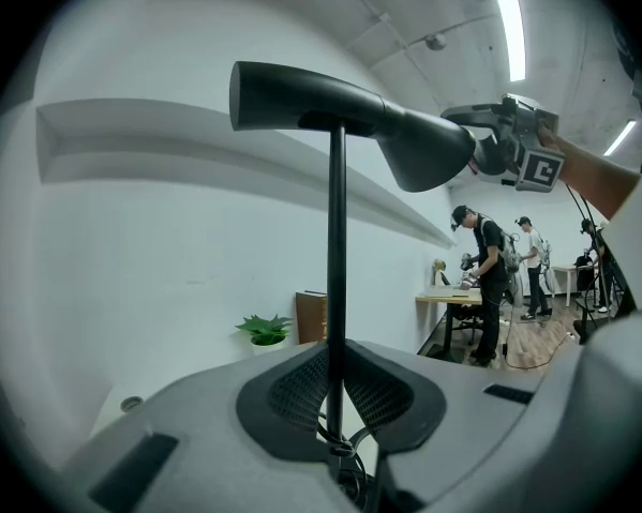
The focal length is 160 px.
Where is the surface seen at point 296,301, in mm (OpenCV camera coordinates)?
(-94, 170, 593)

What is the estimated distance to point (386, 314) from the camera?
1022mm

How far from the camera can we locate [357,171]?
66.9cm

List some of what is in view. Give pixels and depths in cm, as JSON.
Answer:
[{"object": "stem", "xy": [336, 267], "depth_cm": 10.5}]

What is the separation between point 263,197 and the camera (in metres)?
0.554

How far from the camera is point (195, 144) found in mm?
398

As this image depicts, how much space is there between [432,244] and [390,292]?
1.471 metres

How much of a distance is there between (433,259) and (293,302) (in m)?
2.179

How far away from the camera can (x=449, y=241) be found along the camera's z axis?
265.6 cm

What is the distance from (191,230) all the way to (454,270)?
520.4 cm

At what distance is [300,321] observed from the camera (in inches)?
22.51

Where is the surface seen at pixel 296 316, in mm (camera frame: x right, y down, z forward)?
(-95, 229, 592)

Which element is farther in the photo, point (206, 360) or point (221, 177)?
point (221, 177)

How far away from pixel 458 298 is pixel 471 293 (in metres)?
0.267

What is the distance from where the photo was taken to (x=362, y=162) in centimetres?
70.3

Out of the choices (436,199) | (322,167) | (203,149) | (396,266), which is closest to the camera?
(203,149)

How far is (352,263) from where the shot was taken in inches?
32.81

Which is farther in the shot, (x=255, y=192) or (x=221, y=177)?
(x=255, y=192)
